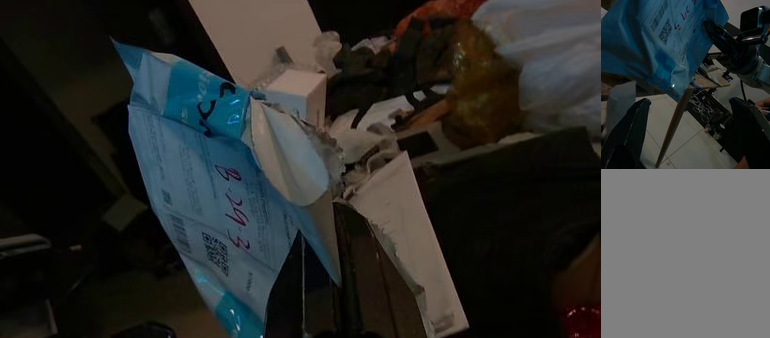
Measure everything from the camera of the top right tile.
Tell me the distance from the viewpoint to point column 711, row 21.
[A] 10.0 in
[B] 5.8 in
A
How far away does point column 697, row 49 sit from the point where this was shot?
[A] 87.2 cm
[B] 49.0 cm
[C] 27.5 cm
C
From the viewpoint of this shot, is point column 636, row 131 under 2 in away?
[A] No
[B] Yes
A
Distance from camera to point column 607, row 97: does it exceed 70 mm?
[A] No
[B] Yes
B
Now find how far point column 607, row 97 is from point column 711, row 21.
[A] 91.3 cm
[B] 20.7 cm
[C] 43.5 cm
B
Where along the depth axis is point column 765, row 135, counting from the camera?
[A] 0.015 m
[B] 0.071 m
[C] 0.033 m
B
